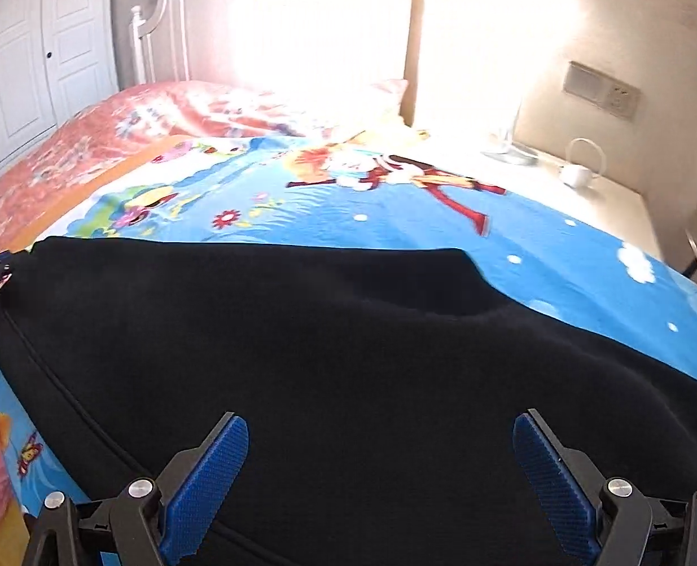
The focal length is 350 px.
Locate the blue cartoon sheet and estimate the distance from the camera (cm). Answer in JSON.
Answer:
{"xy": [549, 252], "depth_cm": 33.7}

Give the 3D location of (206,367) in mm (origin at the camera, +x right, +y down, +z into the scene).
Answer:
(-100, 56, 224)

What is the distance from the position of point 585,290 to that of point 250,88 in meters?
1.150

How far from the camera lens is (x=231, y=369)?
0.223 m

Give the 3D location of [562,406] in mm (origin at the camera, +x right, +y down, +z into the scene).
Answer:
(134, 76, 180)

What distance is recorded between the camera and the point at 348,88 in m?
0.742

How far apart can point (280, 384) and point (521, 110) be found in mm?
794

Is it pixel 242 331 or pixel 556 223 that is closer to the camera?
pixel 242 331

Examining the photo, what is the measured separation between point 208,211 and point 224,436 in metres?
0.369

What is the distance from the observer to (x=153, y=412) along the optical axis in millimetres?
199

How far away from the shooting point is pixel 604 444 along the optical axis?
15.6 centimetres

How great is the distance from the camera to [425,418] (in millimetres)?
192

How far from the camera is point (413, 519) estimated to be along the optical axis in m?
0.150

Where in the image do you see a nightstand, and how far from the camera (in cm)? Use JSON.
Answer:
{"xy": [595, 196], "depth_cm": 53.7}

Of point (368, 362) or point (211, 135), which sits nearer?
point (368, 362)

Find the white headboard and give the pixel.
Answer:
[166,21]

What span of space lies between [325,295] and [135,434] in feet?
0.567

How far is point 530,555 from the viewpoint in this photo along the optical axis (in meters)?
0.124

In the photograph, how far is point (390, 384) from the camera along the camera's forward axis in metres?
0.210

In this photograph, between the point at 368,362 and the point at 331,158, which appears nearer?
the point at 368,362
